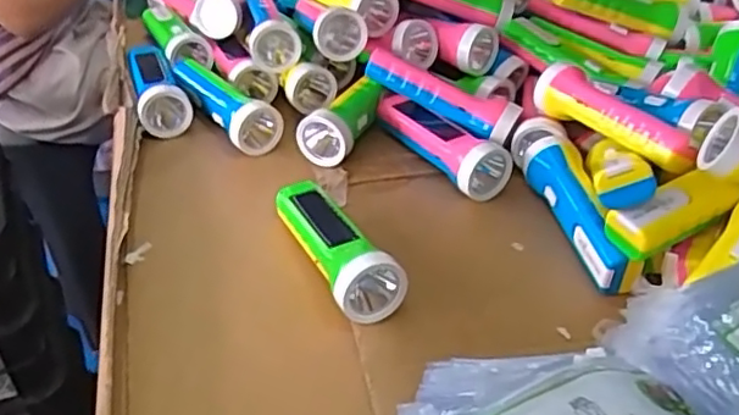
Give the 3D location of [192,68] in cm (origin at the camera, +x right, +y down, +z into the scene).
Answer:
(-19.9, -15.6, 80.6)

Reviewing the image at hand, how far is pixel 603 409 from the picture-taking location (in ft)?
1.32

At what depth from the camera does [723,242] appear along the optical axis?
53.6 centimetres

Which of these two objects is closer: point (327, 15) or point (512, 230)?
point (512, 230)

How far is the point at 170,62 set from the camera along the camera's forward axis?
32.50 inches

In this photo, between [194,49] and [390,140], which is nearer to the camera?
[390,140]

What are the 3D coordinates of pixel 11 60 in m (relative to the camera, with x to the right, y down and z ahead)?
(-0.570, -0.234, 1.141)

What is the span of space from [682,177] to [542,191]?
12.8cm

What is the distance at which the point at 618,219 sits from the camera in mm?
549

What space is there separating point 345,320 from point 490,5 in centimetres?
43.4

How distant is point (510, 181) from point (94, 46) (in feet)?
2.74

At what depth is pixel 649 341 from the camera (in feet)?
1.46

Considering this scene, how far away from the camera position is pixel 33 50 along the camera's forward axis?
1154mm

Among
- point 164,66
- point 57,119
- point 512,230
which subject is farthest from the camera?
point 57,119

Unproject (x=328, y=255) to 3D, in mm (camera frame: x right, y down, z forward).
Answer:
(-32, 38, 564)

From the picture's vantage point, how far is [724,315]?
0.42m

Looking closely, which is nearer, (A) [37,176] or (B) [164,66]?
(B) [164,66]

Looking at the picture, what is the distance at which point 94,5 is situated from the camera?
4.244 ft

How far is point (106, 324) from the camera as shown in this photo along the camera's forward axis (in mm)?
518

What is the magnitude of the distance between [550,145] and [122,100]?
1.475 ft

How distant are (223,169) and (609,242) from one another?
38.2cm

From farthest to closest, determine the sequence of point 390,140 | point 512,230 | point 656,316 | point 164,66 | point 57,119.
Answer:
point 57,119 → point 164,66 → point 390,140 → point 512,230 → point 656,316

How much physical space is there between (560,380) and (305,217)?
0.894 ft
